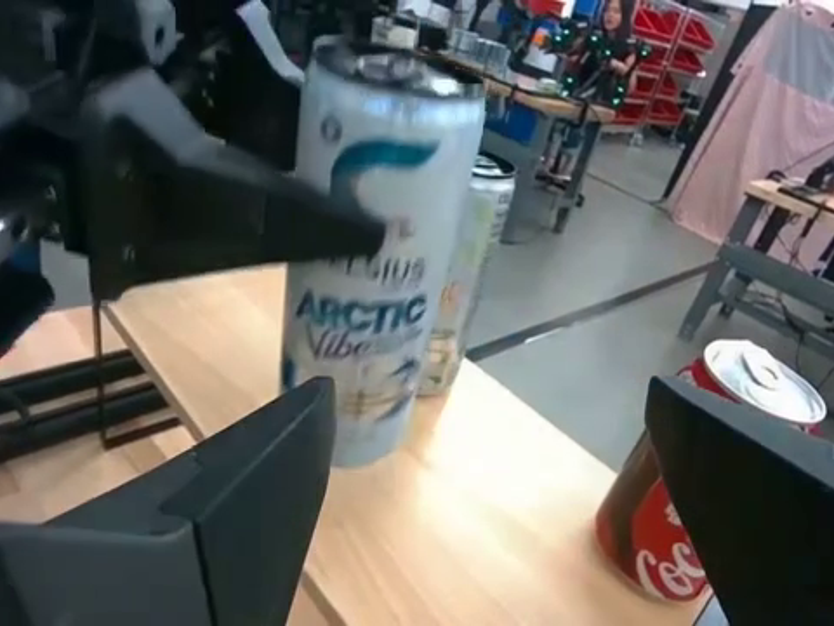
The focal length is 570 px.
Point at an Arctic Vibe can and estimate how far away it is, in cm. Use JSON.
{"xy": [391, 105], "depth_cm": 15.6}
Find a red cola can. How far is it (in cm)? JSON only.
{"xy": [739, 372], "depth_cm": 24.4}
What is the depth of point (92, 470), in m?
0.433
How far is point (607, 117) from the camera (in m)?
3.268
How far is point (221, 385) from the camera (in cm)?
34.0
